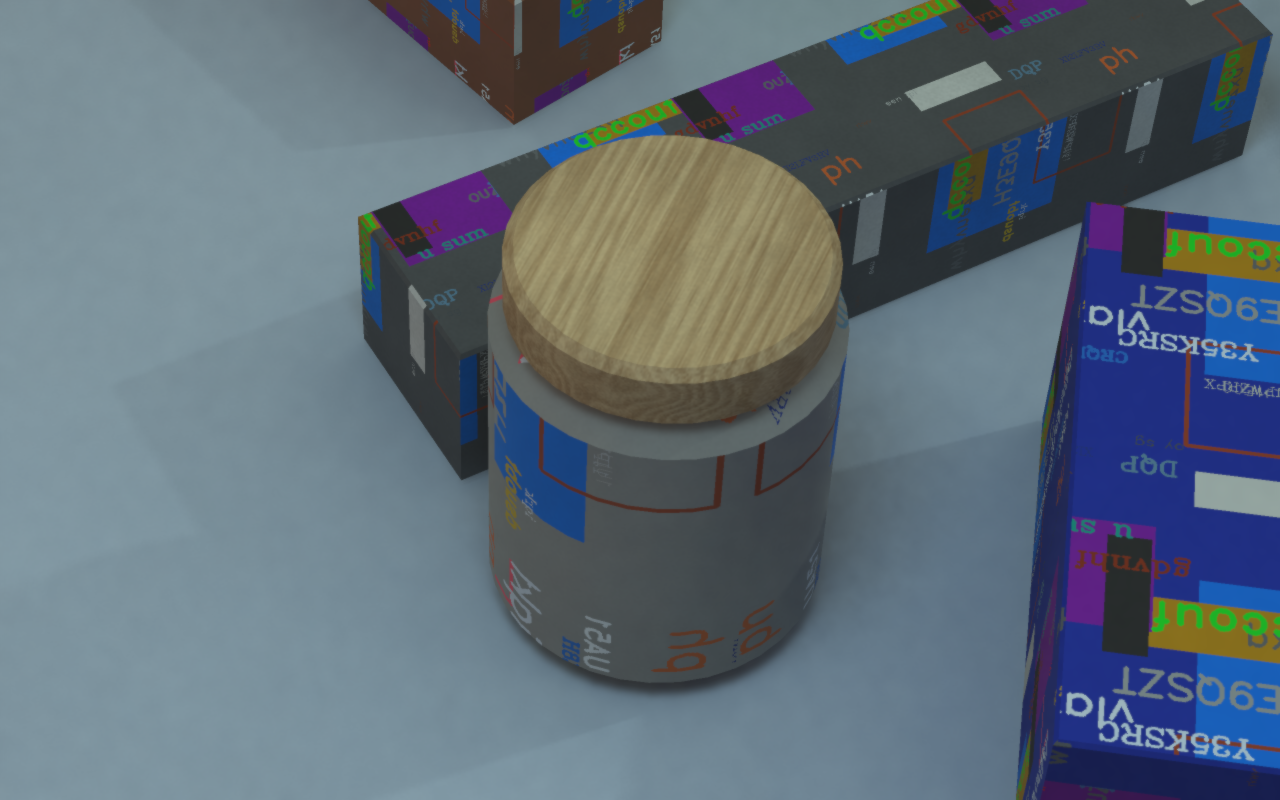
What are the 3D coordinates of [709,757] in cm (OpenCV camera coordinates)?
(1.4, 7.1, 61.4)

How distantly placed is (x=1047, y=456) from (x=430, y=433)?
0.131 metres

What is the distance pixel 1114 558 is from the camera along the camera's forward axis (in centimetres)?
56.3

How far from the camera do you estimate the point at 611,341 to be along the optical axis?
1.826ft

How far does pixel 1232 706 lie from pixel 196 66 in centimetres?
31.5

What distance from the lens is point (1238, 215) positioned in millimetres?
717

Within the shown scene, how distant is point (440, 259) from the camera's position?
25.37 inches

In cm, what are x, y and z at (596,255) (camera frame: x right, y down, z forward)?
(-0.8, -2.7, 57.0)

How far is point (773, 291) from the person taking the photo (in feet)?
1.856

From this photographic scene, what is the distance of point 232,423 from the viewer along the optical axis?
0.666 m

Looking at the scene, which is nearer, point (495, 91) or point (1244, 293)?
point (1244, 293)

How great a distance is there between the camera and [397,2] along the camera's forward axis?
2.433 feet

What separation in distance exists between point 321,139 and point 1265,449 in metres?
0.248

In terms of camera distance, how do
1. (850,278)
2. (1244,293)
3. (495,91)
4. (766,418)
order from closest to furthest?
(766,418)
(1244,293)
(850,278)
(495,91)

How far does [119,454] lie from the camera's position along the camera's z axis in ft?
2.162

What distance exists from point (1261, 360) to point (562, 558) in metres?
0.139

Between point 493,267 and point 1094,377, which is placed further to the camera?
point 493,267

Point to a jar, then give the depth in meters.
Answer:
(663,406), 0.558 meters
